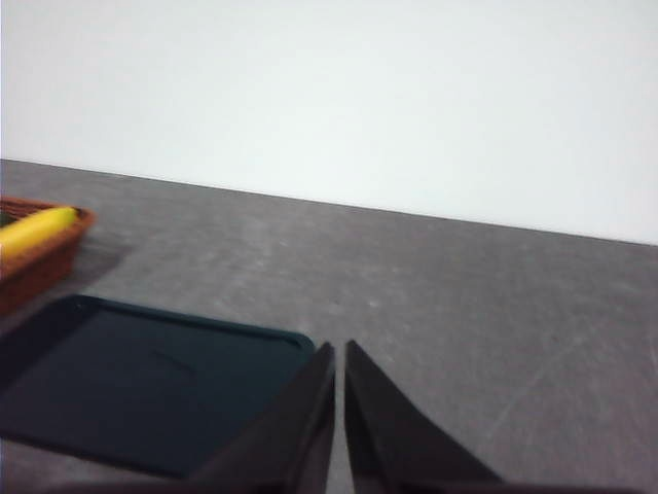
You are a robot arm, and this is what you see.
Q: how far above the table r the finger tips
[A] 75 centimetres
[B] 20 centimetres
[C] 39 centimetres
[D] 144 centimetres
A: B
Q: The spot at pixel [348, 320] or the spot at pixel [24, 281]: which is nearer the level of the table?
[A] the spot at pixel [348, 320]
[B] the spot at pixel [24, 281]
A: A
